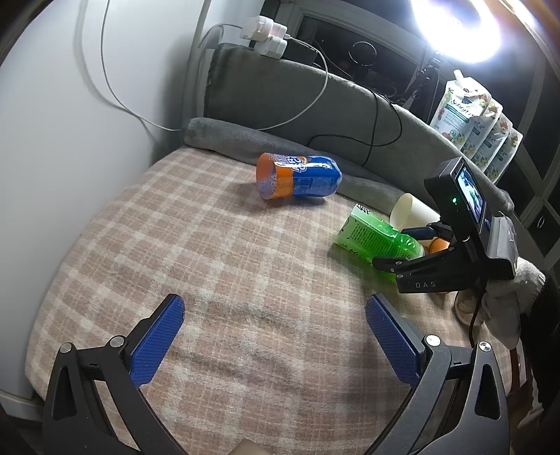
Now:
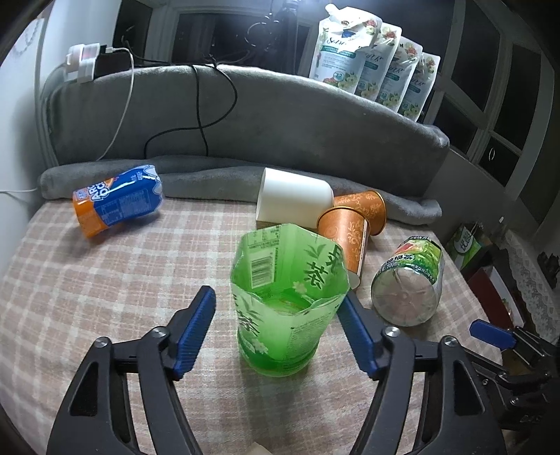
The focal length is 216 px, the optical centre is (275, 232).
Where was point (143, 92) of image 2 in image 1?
[330, 95]
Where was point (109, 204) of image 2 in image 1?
[304, 179]
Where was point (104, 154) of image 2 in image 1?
[266, 129]
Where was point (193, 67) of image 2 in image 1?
[374, 94]
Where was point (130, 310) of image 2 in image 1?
[320, 270]
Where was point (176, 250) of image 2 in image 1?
hidden
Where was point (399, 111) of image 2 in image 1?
[485, 172]
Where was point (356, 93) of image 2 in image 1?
[461, 151]
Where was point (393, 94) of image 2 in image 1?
[484, 158]
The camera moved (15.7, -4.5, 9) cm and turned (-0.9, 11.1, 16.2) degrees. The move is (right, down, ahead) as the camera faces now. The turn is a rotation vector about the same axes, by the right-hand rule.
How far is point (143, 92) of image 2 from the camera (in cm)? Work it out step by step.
In image 1: (330, 95)
Lens distortion: too large to triangulate
Estimated depth ≈ 22.1 cm
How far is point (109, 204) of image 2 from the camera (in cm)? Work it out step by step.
In image 1: (304, 179)
Lens distortion: too large to triangulate
Estimated depth ≈ 19.7 cm
